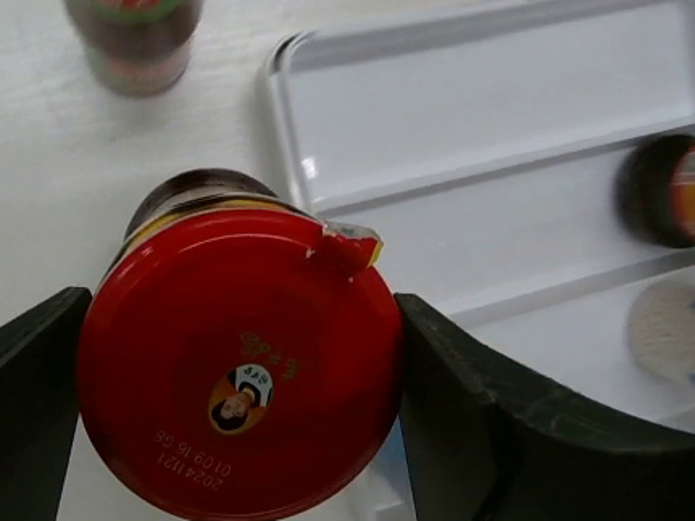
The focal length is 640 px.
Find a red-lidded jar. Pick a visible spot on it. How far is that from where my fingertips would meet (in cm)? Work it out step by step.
Where the fingertips would meet: at (240, 306), depth ≈ 14.9 cm
Red-lidded jar: at (241, 342), depth ≈ 12.1 cm
Forward = object depth - fingertip depth = 12.1 - 14.9 = -2.8 cm
Right of the fingertips ≈ 0.1 cm
Down from the fingertips ≈ 0.4 cm
Distance = √(forward² + right² + down²) = √((-2.8)² + 0.1² + 0.4²) = 2.8 cm
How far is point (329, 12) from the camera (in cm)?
34.5
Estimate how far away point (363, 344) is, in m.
0.12
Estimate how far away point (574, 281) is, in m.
0.38
